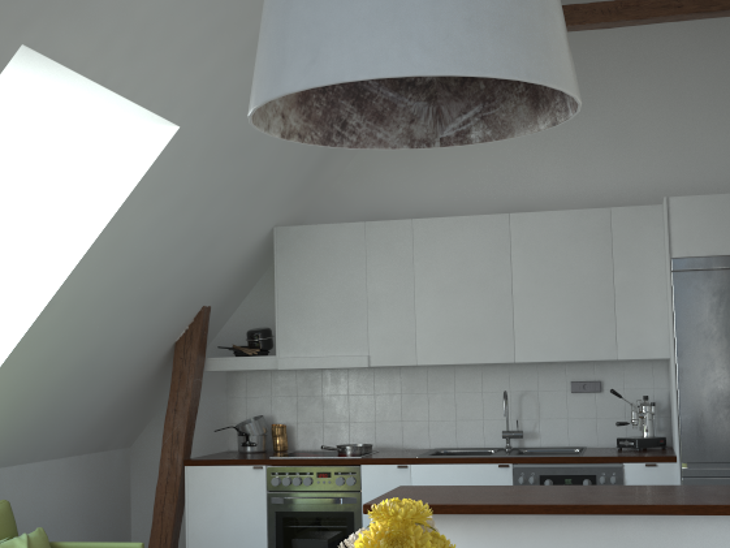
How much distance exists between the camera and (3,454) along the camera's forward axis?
6230 mm

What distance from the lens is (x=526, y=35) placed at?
2185 millimetres

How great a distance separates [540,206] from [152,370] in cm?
269

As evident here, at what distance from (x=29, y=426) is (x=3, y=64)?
283 centimetres

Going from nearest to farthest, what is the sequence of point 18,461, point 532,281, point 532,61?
1. point 532,61
2. point 18,461
3. point 532,281

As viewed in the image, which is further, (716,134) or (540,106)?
(716,134)

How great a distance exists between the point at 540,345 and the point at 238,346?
2.00 metres

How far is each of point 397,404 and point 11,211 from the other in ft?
9.85

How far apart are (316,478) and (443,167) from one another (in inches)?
86.9

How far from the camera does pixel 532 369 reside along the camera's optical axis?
290 inches

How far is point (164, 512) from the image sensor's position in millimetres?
7206

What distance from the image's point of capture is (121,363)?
677cm

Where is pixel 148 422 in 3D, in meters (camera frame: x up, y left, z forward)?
(-1.02, 1.49, 7.92)

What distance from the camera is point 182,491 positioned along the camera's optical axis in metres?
7.27

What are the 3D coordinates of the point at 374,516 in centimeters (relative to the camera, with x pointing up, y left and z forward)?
(-51, -2, 242)

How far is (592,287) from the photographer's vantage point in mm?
6868

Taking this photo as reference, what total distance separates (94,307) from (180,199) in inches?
28.1

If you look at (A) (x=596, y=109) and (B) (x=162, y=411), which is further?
(B) (x=162, y=411)

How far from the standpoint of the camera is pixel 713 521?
13.7 ft

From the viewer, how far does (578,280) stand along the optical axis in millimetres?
6892

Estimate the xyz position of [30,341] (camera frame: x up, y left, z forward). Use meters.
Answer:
(-0.33, 1.63, 5.59)

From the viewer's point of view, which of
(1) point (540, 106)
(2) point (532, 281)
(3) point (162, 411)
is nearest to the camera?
(1) point (540, 106)

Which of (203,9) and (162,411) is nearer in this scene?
(203,9)
